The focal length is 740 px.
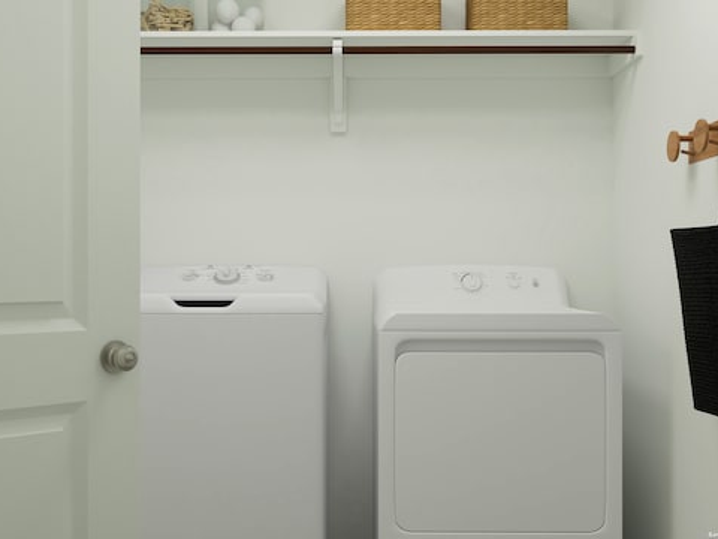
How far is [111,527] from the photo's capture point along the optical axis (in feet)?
4.38

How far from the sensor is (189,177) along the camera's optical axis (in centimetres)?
253

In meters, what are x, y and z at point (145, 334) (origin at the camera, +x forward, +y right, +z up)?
(2.00, -0.58, -0.18)

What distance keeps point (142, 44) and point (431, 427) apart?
1478 millimetres

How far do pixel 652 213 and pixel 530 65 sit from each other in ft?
2.24

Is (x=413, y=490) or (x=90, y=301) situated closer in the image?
(x=90, y=301)

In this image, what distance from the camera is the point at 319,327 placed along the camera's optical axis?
203cm

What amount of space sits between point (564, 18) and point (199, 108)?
4.04ft

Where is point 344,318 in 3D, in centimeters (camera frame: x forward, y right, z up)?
(254, -5, -17)

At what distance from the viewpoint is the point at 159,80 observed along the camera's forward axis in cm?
252

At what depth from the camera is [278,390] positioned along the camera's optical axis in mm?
2024

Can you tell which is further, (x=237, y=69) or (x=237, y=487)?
(x=237, y=69)

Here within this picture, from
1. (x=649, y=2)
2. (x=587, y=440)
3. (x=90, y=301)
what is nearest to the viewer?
(x=90, y=301)

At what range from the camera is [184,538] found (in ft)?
6.62

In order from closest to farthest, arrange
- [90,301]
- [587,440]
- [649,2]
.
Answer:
1. [90,301]
2. [587,440]
3. [649,2]

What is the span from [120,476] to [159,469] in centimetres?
70

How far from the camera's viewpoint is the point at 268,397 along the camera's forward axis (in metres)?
2.02

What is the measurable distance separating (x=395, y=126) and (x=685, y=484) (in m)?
1.40

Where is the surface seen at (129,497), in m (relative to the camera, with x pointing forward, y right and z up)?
(1.35, -0.42, -0.42)

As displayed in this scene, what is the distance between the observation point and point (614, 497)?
73.1 inches

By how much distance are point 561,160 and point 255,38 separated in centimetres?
110

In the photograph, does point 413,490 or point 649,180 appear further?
point 649,180

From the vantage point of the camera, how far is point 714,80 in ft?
5.85
